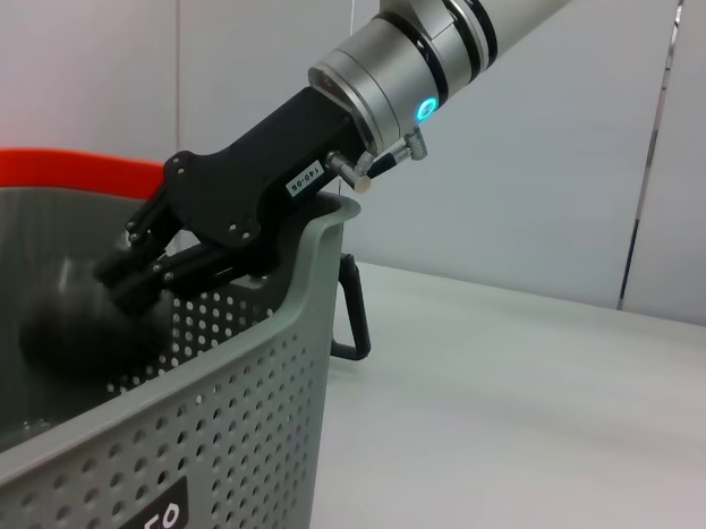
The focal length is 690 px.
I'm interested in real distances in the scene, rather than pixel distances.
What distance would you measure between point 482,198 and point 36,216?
1.967 feet

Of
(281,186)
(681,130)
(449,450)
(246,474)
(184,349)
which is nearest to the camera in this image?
(246,474)

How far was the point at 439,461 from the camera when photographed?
1.594 feet

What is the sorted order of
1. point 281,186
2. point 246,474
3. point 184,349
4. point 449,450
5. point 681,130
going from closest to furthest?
1. point 246,474
2. point 281,186
3. point 184,349
4. point 449,450
5. point 681,130

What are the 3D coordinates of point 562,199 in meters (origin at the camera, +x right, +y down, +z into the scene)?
(0.263, -0.081, 0.872)

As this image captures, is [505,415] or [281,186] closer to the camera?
[281,186]

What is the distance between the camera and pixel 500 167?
894 millimetres

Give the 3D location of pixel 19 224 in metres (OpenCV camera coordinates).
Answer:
(-0.212, -0.025, 0.442)

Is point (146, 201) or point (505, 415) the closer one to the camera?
point (146, 201)

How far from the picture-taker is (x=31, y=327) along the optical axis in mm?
462

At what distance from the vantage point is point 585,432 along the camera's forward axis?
0.546 m

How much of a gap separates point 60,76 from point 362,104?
0.823 ft

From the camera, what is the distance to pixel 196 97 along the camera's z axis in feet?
2.361

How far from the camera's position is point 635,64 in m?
0.811

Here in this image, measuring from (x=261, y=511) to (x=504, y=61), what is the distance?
2.297 ft

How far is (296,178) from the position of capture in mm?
358

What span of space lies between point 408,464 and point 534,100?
1.795ft

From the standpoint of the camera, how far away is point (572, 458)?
1.659 ft

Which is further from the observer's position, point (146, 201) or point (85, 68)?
point (85, 68)

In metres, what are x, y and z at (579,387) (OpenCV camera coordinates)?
(0.203, 0.111, 0.623)

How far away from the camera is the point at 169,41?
0.592 metres

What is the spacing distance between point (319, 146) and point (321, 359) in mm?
109

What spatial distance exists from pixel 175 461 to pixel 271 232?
0.150m
